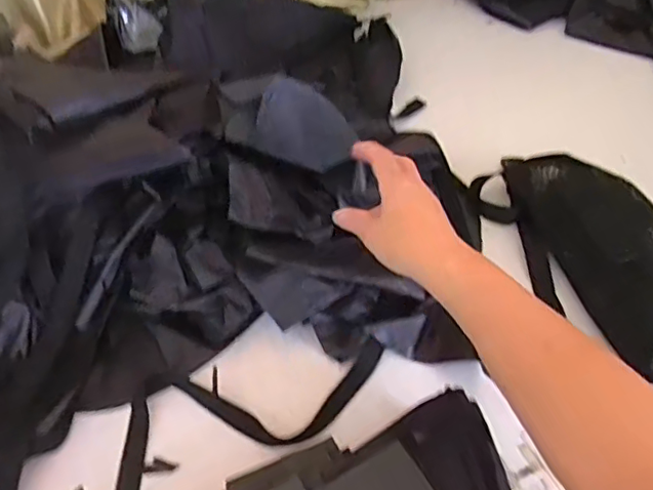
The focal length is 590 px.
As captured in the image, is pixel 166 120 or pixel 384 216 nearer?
pixel 384 216

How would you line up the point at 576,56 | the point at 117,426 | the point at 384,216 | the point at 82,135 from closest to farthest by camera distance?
the point at 384,216 < the point at 117,426 < the point at 82,135 < the point at 576,56

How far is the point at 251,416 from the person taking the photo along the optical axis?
52.6cm

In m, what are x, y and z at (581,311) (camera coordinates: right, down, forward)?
(0.264, 0.069, 0.601)

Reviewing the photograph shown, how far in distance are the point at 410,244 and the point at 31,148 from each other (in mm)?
366

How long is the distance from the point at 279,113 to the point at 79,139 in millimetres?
195

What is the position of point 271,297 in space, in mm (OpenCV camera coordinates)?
(-54, 51, 572)

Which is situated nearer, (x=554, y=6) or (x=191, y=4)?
(x=191, y=4)

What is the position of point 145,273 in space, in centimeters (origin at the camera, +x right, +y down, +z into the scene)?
(-17.3, 2.7, 56.6)

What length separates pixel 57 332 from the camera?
0.550 metres

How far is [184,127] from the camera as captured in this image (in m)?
0.607

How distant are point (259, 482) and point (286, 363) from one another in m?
0.138

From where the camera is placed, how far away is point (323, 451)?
46.2 centimetres

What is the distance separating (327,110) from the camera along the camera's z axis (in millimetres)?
579

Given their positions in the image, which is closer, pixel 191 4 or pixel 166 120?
pixel 166 120

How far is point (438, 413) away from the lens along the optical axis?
1.436 ft

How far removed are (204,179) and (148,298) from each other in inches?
5.18

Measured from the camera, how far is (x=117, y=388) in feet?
1.815

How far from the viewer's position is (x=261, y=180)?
56.9cm

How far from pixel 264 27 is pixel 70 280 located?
469mm

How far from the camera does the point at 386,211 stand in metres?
0.468

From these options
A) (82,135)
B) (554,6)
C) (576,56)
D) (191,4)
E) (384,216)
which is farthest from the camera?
(554,6)

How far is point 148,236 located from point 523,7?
79.2 cm
